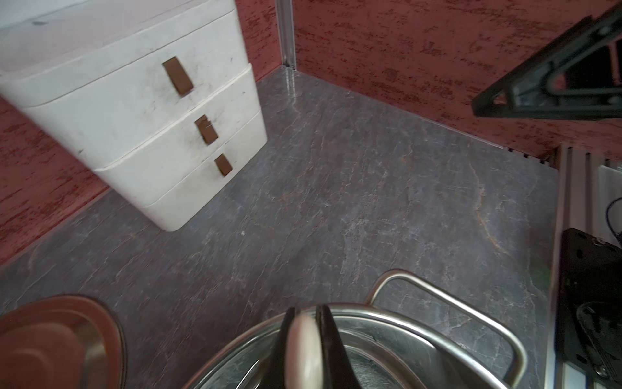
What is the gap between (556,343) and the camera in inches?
10.91

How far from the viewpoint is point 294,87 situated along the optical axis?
2.000 feet

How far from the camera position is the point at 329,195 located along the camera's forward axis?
412mm

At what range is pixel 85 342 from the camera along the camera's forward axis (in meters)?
0.28

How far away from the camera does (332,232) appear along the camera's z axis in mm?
370

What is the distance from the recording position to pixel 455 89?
0.51 meters

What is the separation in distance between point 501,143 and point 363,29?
0.43m

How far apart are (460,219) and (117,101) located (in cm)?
50.8

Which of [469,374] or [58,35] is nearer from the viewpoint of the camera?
[469,374]

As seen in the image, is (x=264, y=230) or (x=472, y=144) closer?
(x=264, y=230)

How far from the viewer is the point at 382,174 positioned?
0.43 metres

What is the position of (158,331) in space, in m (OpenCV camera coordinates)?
(-0.205, 0.177, 0.298)

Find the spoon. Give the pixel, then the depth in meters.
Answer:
(303, 343), 0.070 meters

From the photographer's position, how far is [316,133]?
50.6 cm

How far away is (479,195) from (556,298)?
16.8cm

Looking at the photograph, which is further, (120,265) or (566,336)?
(120,265)

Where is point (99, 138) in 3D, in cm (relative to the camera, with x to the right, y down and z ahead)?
(-22.7, -5.5, 23.6)

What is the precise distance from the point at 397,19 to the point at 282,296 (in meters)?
0.59
